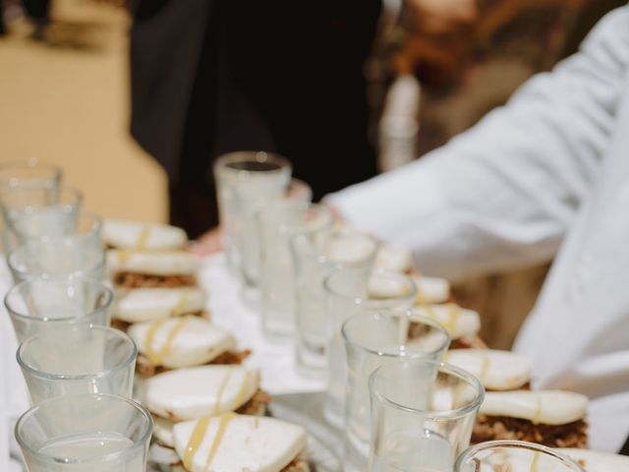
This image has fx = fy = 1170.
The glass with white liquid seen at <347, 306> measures 40 millimetres across.
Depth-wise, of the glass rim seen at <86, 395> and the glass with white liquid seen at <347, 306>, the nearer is the glass rim.
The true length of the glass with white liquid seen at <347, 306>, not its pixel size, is 78 millimetres.
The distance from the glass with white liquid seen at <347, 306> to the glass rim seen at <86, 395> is 152 millimetres.
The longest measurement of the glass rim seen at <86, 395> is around 55 millimetres.
